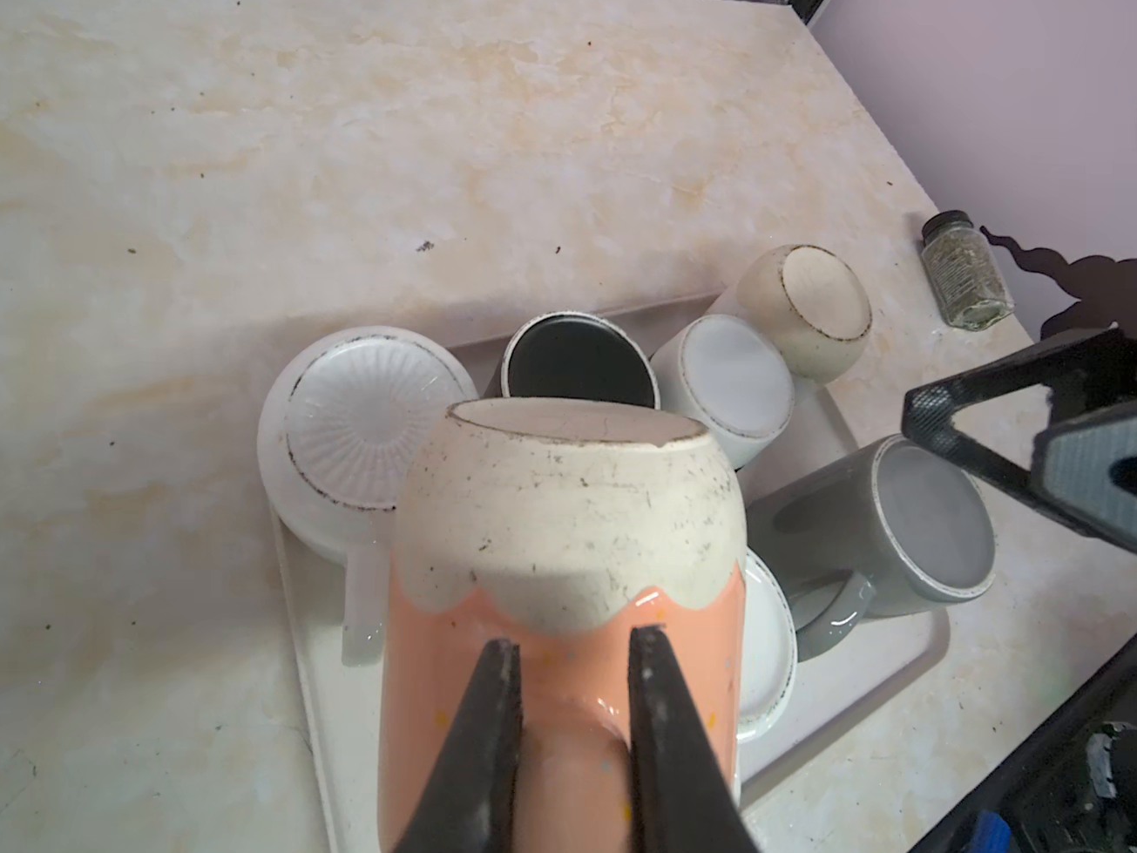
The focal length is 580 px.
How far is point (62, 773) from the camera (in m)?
0.230
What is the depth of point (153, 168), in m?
0.364
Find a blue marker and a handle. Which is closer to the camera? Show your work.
Blue marker: pixel (989, 844), depth ≈ 31.9 cm
Handle: pixel (832, 623), depth ≈ 27.8 cm
Comparison: 27.8 < 31.9
Closer to the camera: handle
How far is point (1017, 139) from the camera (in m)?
0.634
